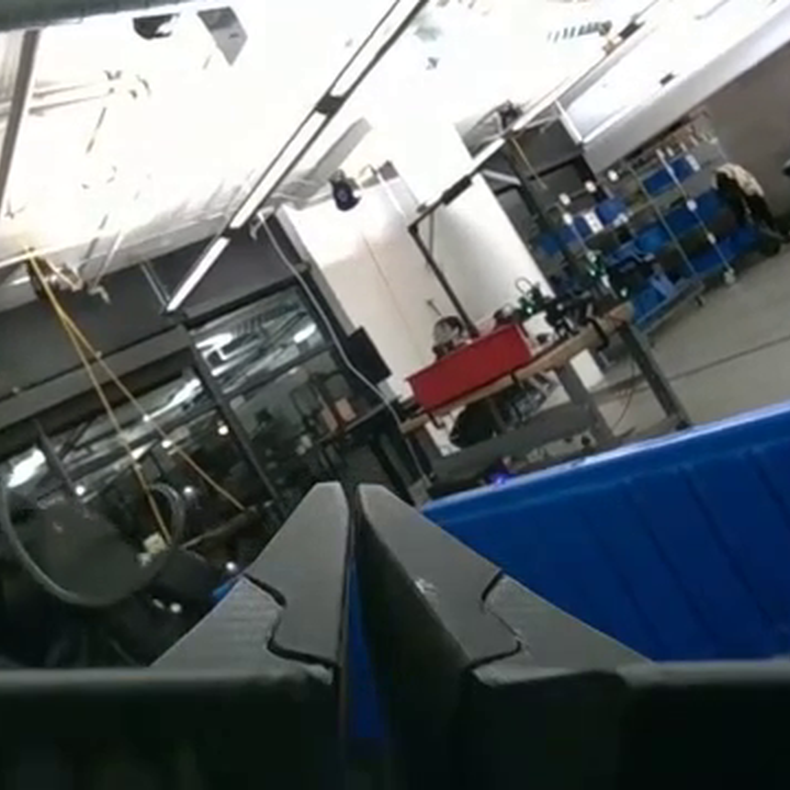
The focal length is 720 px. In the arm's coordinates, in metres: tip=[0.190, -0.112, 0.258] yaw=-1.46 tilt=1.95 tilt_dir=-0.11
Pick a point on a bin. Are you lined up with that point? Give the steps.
Bin: pixel (780, 534)
Spot straight below the gripper: below the image
Error right in the image ≈ 0.151 m
Error up in the image ≈ 0.182 m
Image right, in the arm's axes = (cos(yaw), sin(yaw)) = (cos(-1.46), sin(-1.46)) = (0.111, -0.994)
Image up, in the arm's axes = (-sin(yaw), cos(yaw)) = (0.994, 0.111)
Move = error right * image right + error up * image up = 0.151 * (0.111, -0.994) + 0.182 * (0.994, 0.111) = (0.198, -0.130) m
New position = tip + move = (0.190, -0.112) + (0.198, -0.130) = (0.388, -0.242) m
Distance to move = sqrt(0.198^2 + (-0.130)^2) = 0.237 m
Lined up (within 0.02 m)? 0.237 >= 0.02, so no
